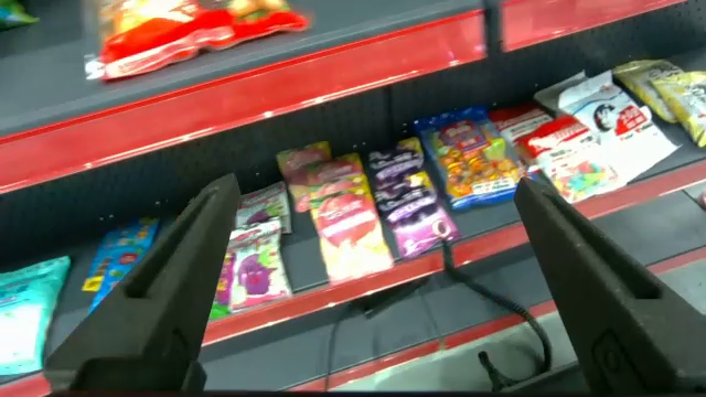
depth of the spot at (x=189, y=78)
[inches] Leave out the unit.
11.4
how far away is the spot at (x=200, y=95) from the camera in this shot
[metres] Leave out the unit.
0.292
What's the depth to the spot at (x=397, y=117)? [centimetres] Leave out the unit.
76.0
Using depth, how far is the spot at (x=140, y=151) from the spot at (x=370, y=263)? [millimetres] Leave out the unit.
414
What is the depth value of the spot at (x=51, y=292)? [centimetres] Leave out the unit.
69.3
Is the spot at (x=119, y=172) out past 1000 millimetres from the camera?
no
